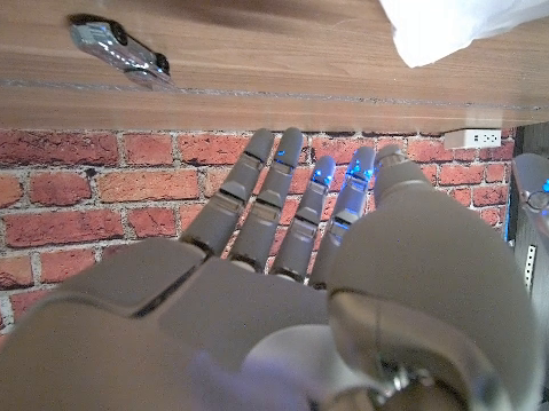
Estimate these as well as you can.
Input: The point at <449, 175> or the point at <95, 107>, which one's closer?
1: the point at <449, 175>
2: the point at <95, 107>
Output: 2
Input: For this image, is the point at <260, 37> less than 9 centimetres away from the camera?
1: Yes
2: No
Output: 2
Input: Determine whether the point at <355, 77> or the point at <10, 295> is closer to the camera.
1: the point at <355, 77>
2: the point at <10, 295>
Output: 1
